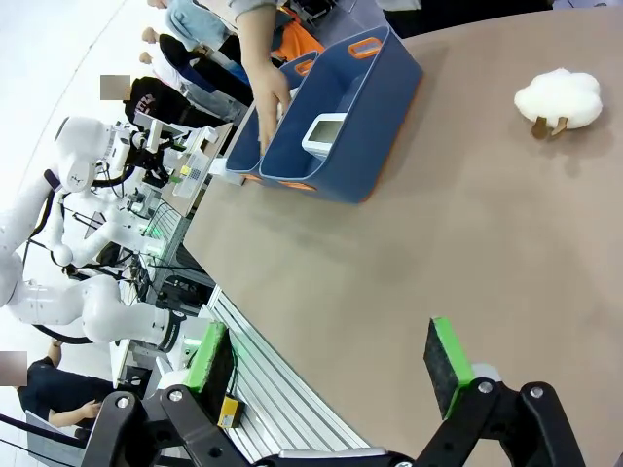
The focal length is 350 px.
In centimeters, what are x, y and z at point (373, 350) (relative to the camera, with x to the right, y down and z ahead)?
(6.7, 12.1, 36.7)

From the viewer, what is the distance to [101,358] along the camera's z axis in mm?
3448

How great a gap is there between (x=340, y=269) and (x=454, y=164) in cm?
19.9

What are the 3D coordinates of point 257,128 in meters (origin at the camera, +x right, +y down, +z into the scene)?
(-0.125, -0.254, 0.767)

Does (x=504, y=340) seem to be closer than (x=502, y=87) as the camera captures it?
Yes

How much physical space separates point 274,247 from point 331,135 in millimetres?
220

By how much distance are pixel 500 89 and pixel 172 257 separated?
1731 millimetres

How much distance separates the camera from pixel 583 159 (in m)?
0.26

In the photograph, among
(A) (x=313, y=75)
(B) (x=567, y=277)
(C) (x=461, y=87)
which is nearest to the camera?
(B) (x=567, y=277)

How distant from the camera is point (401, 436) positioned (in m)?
0.29

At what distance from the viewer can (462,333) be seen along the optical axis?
0.30m

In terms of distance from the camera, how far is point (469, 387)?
0.09 meters

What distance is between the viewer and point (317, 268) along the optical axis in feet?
1.65

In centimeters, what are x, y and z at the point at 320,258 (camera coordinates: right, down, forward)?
(1.2, 2.6, 50.6)

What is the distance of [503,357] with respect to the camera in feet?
0.84

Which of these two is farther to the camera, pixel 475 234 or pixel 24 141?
pixel 24 141

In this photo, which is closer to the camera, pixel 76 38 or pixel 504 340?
pixel 504 340

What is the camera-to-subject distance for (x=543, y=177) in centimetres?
28.9

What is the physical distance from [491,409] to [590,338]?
0.21 metres

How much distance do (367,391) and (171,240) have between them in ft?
5.24

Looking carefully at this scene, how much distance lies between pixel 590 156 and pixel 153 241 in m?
1.94

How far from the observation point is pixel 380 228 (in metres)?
0.44

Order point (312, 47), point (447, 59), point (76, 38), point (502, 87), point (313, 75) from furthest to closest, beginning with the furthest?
1. point (76, 38)
2. point (312, 47)
3. point (313, 75)
4. point (447, 59)
5. point (502, 87)
